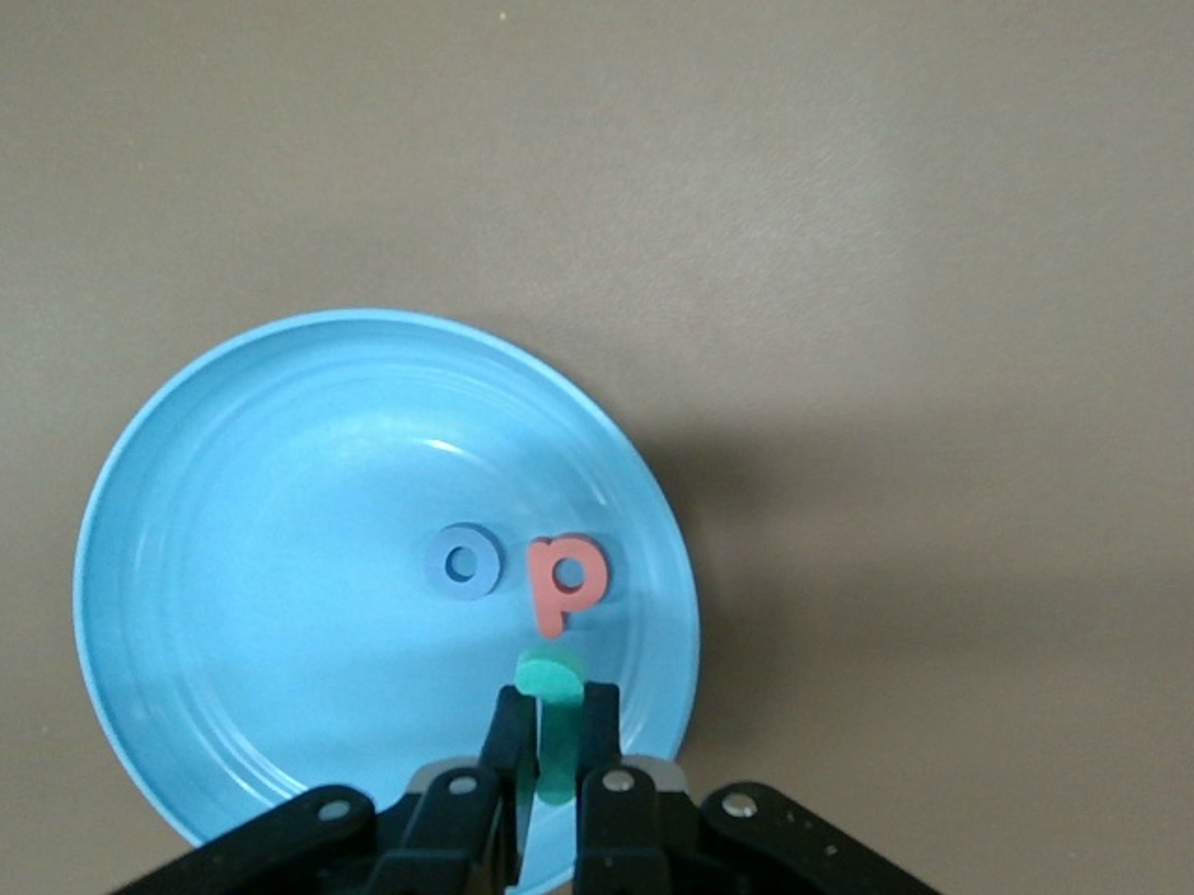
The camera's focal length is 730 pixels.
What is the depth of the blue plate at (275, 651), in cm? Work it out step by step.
True size ≈ 18.9 cm
Opposite edges: (75, 611), (666, 503)
Size in the image = sqrt((666 - 75)^2 + (611 - 503)^2) = 601 px
Depth = focal length * true size / size in the image = 730 * 18.9 / 601 = 23.0 cm
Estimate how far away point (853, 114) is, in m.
0.214
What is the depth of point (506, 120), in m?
0.222
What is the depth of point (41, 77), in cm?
23.1
